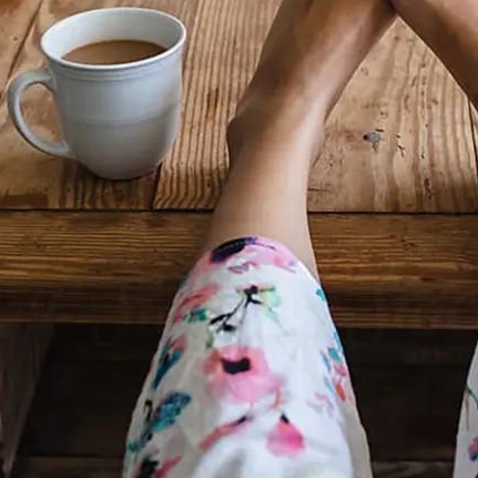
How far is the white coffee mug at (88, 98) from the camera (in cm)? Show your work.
Opposite edges: (6, 93), (182, 93)
True size ≈ 12.1 cm
Size in pixels = 182 - 6 = 176 px
Focal length ≈ 1230 px
Depth = focal length × true size / size in pixels = 1230 × 12.1 / 176 = 84.6 cm
